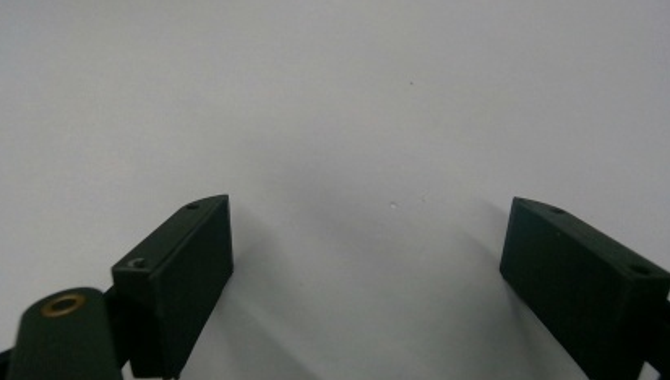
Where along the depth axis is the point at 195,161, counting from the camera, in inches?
4.7
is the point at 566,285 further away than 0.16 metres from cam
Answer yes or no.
No.
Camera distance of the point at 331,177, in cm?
11.8
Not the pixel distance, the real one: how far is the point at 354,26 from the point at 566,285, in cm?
12.7
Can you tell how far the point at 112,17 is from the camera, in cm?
15.2
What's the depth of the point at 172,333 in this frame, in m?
0.057
